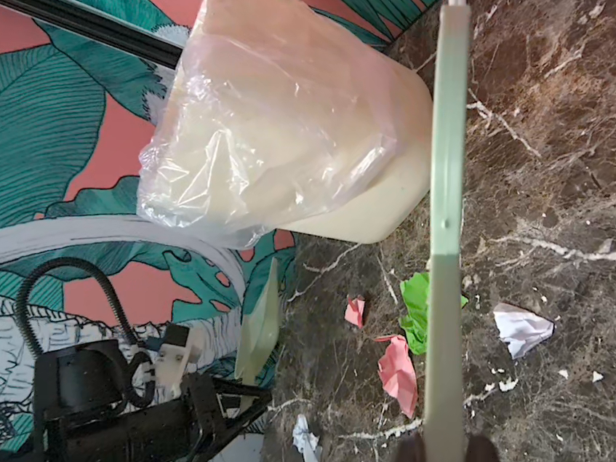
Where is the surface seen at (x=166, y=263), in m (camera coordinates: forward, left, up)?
(0.911, 0.218, -0.046)

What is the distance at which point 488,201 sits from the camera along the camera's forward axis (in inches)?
17.49

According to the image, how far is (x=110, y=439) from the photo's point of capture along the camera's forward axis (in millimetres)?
544

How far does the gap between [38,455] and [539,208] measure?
47.6 cm

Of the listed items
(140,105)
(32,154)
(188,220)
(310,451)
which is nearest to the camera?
(188,220)

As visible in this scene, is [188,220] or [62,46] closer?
[188,220]

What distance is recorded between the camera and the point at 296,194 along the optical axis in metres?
0.484

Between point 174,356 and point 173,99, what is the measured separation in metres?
0.306

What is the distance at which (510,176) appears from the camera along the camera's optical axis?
41.9cm

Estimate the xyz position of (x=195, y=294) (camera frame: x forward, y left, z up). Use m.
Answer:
(0.919, 0.174, -0.095)

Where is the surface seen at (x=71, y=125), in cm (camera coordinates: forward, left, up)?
(89.6, 35.7, 16.3)

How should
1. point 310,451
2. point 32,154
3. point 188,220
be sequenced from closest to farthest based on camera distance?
point 188,220 < point 310,451 < point 32,154

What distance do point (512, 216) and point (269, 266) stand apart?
61.7 centimetres

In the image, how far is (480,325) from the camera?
1.389 feet

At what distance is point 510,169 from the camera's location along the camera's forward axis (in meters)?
0.422

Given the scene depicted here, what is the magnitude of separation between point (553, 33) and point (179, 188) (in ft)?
1.190

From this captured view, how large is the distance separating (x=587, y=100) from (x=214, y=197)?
33.1cm

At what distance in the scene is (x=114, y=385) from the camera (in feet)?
1.821

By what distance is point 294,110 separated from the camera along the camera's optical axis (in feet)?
1.413

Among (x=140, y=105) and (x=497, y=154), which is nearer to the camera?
(x=497, y=154)

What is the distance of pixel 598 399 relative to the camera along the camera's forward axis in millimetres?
297

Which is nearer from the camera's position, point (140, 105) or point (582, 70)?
point (582, 70)

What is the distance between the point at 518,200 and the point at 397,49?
15.35 inches
